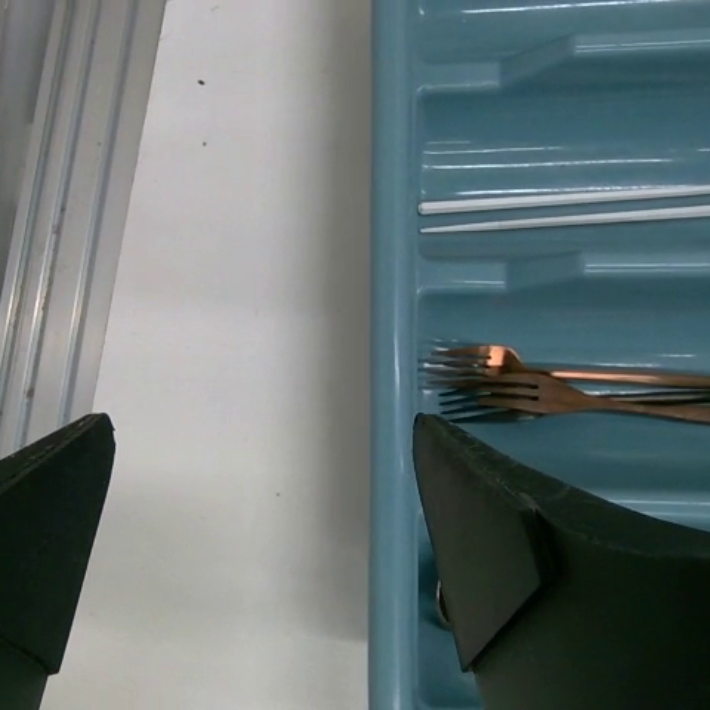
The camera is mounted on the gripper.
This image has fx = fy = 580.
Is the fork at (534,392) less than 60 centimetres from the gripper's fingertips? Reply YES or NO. YES
